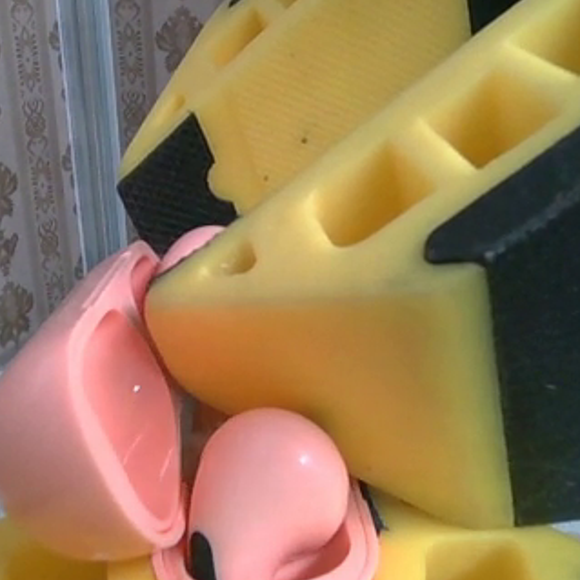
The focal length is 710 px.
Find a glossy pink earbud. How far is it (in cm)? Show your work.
Position in the image: (270, 493)
Edges: (191, 499), (348, 499)
Apparent size = 348 - 191 = 157 px
Physical size ~ 1.4 cm
Distance = focal length * physical size / apparent size = 710 * 1.4 / 157 = 6.3 cm
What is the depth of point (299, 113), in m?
0.104
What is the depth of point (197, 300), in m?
0.069
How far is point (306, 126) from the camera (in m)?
0.105
